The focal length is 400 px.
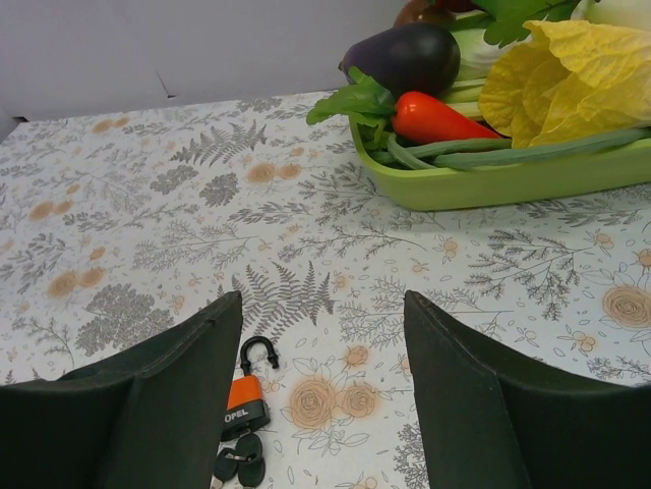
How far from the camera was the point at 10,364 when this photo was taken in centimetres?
44.4

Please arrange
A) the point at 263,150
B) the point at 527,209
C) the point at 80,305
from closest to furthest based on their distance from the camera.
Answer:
the point at 527,209 → the point at 80,305 → the point at 263,150

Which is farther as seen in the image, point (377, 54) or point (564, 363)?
point (377, 54)

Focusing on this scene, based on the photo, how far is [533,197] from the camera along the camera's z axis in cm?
40.0

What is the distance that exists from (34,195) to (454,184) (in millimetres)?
650

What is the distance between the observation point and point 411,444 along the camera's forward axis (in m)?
0.307

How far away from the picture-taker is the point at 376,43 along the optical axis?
400 mm

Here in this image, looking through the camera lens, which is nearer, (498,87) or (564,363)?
(564,363)

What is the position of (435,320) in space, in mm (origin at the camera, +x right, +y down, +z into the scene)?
(31, 20, 112)

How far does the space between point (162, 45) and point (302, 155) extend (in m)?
0.321

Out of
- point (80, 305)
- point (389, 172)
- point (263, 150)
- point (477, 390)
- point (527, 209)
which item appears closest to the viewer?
point (477, 390)

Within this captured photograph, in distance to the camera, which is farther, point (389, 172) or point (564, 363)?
point (389, 172)

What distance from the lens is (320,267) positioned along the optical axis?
0.426 m

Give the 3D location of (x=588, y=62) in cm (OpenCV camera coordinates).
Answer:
(19.0, -13.5, 28.6)

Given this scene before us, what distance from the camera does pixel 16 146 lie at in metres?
0.754

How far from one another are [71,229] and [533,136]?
1.948 feet

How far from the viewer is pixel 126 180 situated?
60.3cm

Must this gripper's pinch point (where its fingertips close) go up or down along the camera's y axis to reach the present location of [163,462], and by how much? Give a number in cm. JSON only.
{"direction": "down", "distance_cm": 2.3}

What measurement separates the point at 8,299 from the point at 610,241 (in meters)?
0.691

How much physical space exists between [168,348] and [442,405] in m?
0.067

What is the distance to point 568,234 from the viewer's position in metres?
0.383

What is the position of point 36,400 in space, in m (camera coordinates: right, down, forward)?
(-0.033, 0.018, 0.046)

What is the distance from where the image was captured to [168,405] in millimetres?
81

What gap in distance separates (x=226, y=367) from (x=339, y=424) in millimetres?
234

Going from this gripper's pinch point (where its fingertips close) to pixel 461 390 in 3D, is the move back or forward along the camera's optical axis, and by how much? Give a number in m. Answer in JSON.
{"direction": "back", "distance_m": 0.063}

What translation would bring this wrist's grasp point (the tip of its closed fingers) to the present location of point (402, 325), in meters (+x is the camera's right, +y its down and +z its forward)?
(0.072, 0.051, 0.218)

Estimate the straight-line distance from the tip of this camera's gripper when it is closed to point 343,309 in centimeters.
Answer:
24.6
